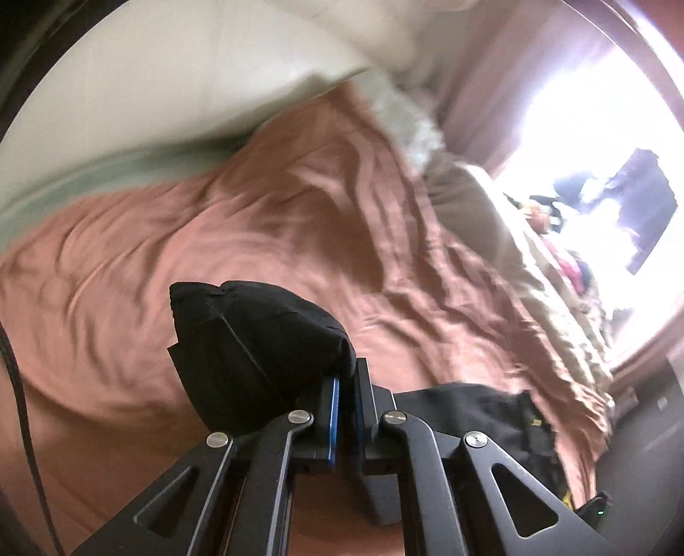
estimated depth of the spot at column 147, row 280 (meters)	0.259
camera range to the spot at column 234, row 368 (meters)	0.106
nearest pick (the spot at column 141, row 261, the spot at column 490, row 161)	spot at column 141, row 261
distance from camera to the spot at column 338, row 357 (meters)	0.111
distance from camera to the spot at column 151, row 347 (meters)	0.225
